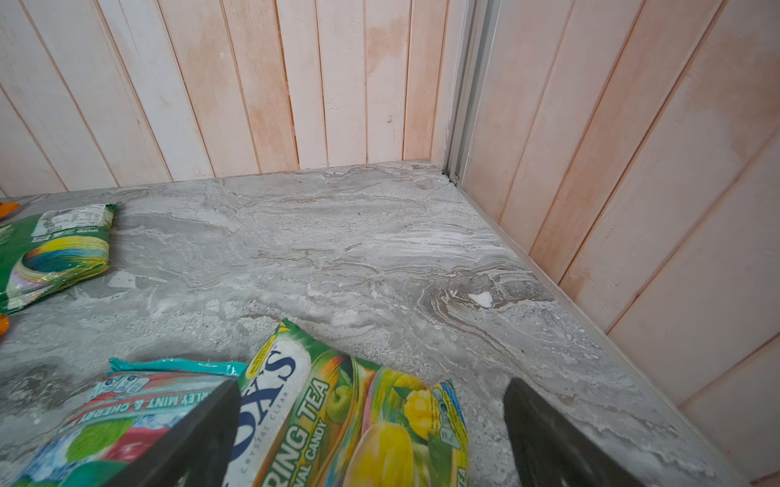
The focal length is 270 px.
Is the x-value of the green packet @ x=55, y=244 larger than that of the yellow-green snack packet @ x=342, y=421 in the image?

no

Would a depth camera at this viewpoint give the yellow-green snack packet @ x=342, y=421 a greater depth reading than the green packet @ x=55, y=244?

no

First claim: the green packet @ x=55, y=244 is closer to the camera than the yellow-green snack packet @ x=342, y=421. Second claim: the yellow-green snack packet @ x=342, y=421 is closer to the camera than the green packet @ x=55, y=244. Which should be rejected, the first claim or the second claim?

the first claim

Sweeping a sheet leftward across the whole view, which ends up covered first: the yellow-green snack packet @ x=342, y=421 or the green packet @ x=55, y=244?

the yellow-green snack packet

